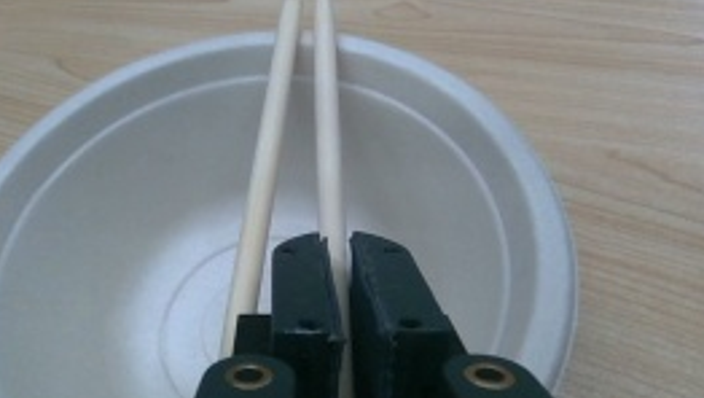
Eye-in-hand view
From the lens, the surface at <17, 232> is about 140 millimeters away.
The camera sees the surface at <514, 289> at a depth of 122 millimeters.
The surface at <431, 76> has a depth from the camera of 146 millimeters.
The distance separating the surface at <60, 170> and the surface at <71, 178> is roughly 4 millimeters.
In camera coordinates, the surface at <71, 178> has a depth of 152 millimeters.
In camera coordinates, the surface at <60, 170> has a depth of 150 millimeters.
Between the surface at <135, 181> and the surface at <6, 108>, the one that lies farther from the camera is the surface at <6, 108>.
